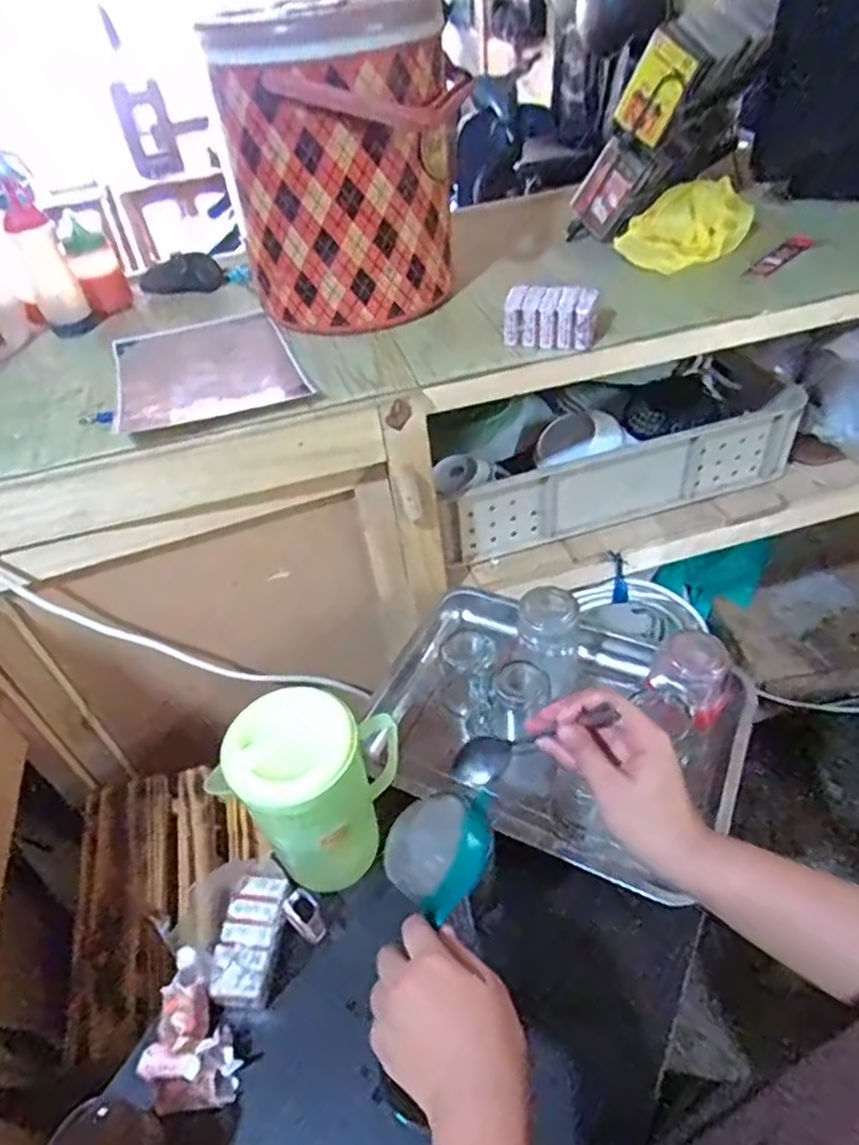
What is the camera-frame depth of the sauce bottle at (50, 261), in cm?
92.9
